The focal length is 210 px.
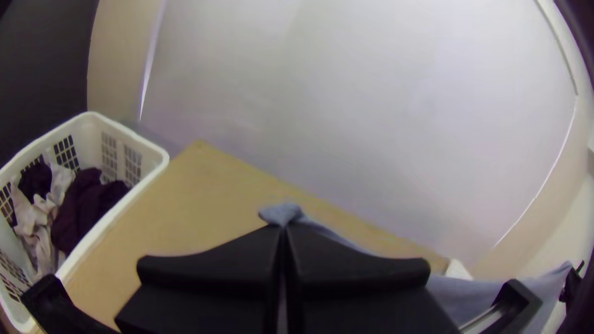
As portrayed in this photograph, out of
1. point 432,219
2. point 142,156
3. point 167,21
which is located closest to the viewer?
point 142,156

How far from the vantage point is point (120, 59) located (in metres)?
0.644

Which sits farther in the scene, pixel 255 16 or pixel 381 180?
pixel 381 180

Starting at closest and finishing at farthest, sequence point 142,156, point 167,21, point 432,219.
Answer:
point 142,156, point 167,21, point 432,219

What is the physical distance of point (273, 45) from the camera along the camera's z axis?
532mm

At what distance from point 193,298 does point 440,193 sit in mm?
834

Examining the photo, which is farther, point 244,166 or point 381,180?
point 381,180

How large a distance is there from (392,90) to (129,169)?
786 mm

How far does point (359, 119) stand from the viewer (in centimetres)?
58.2

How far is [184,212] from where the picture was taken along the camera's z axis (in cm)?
38.4

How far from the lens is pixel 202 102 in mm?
663

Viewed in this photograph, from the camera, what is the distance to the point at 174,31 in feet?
1.816

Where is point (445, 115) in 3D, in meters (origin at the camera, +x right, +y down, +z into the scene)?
(0.502, -0.169, 0.499)

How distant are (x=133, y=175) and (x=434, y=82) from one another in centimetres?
91.5

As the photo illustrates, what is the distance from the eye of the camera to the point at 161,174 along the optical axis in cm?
42.2

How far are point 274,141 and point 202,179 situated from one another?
282 millimetres

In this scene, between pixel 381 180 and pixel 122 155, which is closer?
pixel 122 155

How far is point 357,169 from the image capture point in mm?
658

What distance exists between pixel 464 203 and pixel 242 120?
0.898 metres

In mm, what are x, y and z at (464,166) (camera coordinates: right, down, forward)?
(642, -15, 547)

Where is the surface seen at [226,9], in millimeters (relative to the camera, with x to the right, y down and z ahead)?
(-167, -490, 495)

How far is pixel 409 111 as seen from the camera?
1.736ft

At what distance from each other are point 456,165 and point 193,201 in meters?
0.804
